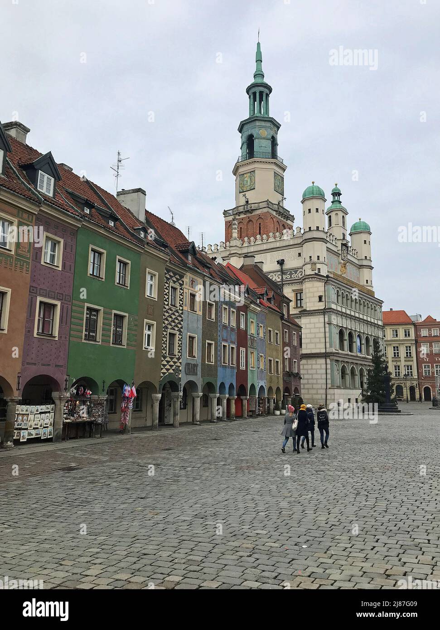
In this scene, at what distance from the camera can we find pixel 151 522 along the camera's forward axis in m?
8.15

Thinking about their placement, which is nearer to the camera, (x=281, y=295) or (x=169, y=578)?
(x=169, y=578)

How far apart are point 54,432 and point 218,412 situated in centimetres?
1921

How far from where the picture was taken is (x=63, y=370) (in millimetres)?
21266

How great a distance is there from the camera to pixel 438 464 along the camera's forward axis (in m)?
14.6

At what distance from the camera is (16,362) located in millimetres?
18750

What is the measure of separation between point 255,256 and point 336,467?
60.8m

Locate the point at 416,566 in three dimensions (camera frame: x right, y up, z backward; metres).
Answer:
(2.40, -3.07, -5.98)

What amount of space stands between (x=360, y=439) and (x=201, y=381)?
14029mm

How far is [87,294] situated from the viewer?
23.0 meters

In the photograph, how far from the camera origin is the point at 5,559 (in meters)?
6.27

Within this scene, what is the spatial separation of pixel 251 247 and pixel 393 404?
31701 millimetres

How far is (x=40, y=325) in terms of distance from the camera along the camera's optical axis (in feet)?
66.6

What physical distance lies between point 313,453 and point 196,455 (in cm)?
430

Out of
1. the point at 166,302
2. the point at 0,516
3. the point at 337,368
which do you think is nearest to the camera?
the point at 0,516

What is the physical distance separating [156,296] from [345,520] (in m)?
21.9

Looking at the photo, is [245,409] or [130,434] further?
[245,409]

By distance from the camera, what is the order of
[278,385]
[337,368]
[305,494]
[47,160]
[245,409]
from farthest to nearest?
[337,368] → [278,385] → [245,409] → [47,160] → [305,494]

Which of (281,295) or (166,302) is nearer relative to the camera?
(166,302)

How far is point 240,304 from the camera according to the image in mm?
42156

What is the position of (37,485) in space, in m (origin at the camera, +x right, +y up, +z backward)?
(-4.28, -4.00, -11.50)

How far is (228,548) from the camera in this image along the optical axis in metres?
6.76

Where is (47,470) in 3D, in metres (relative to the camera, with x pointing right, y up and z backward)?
(-4.81, -4.34, -13.66)
